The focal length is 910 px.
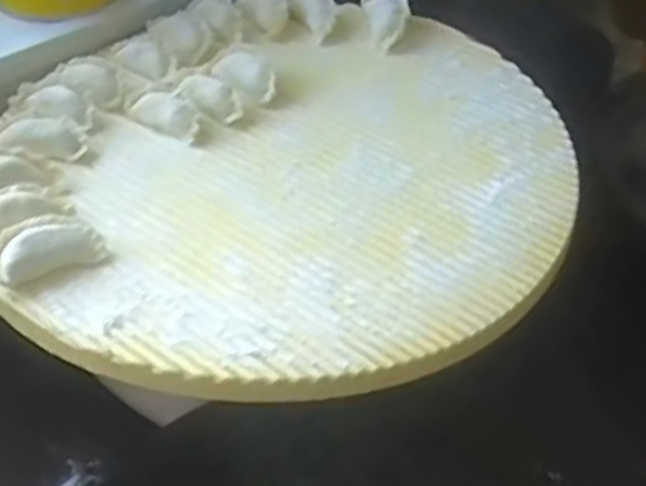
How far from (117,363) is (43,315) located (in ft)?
0.19

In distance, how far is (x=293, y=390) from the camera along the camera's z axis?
0.47 m

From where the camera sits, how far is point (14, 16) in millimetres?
722

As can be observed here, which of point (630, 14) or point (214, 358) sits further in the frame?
point (630, 14)

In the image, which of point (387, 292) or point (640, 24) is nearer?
point (387, 292)

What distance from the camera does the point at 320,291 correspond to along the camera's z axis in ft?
1.69

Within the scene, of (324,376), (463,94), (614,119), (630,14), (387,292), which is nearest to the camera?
(324,376)

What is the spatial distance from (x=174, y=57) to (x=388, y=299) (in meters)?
0.28

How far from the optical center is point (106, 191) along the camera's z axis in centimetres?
59.0

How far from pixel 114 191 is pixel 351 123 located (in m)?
0.17

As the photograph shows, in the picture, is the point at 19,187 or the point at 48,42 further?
the point at 48,42

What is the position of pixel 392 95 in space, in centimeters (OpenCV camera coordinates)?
(5.0, -10.7, 66.2)

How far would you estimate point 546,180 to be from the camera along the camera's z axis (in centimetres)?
58.7

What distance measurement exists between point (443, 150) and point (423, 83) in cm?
8.3

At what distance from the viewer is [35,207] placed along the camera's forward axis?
1.770 feet

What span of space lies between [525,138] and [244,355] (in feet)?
0.86

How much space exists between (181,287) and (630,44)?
0.83m

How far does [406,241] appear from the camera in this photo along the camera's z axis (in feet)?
1.81

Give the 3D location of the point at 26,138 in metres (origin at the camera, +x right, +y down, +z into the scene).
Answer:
(-0.198, -0.069, 0.604)

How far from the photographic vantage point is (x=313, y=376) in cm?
46.7

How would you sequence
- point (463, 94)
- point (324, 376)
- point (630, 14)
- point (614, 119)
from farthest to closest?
point (630, 14)
point (614, 119)
point (463, 94)
point (324, 376)

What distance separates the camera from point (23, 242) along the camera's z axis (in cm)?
51.1

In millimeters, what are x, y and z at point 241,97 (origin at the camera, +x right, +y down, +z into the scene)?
(-58, -103, 644)
